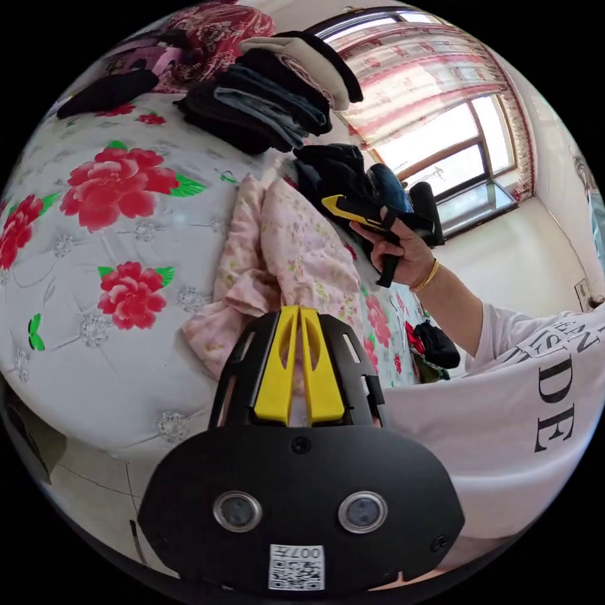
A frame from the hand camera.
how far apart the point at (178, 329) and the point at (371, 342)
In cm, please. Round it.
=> About 52cm.
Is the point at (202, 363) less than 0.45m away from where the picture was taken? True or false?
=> True
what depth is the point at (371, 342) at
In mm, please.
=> Somewhere near 538mm.
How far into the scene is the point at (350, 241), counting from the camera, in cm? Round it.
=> The depth is 74cm.
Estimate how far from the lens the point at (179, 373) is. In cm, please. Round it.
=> Maybe 16cm.
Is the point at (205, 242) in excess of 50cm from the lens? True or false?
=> False
